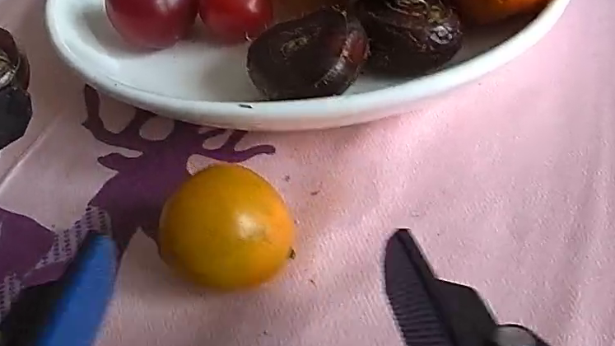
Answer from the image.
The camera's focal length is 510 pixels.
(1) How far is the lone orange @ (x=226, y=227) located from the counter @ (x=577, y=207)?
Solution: Roughly 11.0 cm.
